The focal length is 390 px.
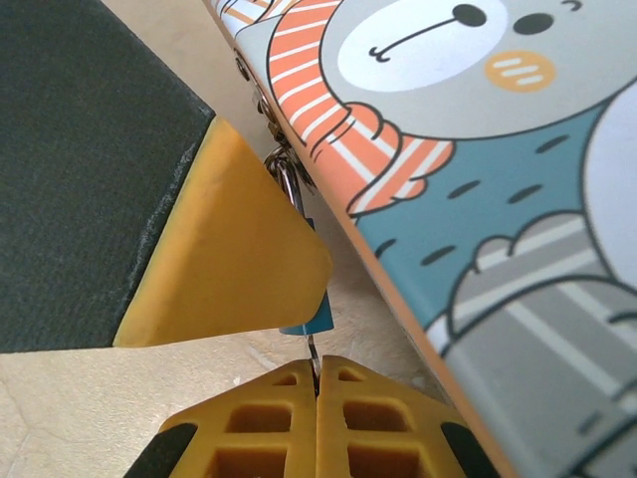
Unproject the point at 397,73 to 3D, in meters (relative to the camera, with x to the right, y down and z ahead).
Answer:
(0.013, -0.027, 0.064)

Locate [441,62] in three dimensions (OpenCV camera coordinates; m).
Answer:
(0.020, -0.028, 0.062)

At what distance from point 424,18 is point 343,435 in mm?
71

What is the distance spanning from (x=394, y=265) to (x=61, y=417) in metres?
0.162

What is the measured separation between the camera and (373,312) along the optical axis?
0.127 meters

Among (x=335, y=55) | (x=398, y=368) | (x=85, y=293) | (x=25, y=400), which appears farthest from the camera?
(x=25, y=400)

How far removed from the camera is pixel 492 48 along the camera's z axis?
6.1 centimetres

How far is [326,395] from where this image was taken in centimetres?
7.3

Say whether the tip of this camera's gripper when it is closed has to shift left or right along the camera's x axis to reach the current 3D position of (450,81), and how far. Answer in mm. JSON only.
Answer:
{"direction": "right", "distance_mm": 20}

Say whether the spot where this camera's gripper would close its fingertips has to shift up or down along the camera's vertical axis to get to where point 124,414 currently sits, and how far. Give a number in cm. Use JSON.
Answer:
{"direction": "down", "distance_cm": 3.1}

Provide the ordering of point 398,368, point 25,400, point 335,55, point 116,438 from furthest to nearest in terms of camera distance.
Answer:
point 25,400, point 116,438, point 398,368, point 335,55

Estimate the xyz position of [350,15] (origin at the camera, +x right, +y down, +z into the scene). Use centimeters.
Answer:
(0.7, -4.2, 7.4)

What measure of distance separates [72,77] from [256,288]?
3.9 centimetres

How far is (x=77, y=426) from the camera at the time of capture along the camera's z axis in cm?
14.6

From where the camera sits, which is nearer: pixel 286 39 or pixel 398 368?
pixel 286 39

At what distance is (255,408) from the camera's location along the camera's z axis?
7.3 centimetres

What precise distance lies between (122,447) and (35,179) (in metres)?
0.125

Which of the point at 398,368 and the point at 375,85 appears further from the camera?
the point at 398,368

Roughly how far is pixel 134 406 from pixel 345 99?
135 millimetres

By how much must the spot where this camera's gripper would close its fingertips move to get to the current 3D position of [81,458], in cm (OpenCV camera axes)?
(-8.6, 4.6, 4.7)

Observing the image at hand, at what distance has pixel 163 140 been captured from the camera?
0.174 feet

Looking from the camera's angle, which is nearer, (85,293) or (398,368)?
(85,293)

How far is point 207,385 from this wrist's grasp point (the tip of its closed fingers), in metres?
0.060

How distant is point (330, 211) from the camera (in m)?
0.147

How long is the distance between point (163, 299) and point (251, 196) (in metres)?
0.019

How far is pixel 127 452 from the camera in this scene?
135mm

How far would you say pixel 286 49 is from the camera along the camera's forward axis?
0.247 feet
